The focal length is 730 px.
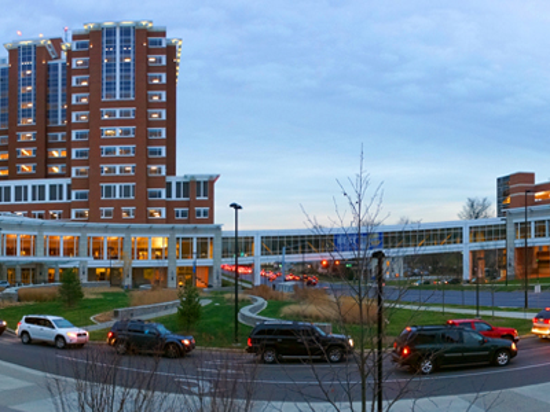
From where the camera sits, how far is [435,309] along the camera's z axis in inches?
1768

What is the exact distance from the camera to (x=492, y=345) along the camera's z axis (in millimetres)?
22557

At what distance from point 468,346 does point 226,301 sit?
117 feet

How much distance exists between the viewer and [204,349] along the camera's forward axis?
28670 millimetres

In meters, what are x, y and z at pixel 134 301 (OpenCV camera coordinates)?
(-9.32, 6.46, 51.16)

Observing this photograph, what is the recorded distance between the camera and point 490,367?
22540 millimetres

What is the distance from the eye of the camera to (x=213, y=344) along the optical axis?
30454 mm

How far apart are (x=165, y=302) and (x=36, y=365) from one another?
75.5ft

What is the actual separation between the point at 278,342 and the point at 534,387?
9.61 metres

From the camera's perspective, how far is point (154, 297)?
52437 millimetres

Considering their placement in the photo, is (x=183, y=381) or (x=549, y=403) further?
(x=183, y=381)

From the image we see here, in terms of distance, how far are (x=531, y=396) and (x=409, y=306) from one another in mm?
29409

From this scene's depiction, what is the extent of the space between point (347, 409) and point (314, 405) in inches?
37.0

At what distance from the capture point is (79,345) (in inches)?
1258

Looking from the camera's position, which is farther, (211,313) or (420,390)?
(211,313)

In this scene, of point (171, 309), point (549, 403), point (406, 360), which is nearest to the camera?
point (549, 403)

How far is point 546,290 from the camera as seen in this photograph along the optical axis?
6365cm

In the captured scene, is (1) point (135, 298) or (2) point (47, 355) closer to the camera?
(2) point (47, 355)

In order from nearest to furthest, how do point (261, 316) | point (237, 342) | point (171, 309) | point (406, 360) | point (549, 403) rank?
1. point (549, 403)
2. point (406, 360)
3. point (237, 342)
4. point (261, 316)
5. point (171, 309)

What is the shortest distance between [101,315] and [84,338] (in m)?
12.1

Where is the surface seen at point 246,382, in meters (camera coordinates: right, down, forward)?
(-0.37, 2.47, 10.36)

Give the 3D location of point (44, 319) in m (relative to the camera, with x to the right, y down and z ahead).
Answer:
(-9.77, 4.89, 33.24)

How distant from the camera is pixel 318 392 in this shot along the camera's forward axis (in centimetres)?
1971
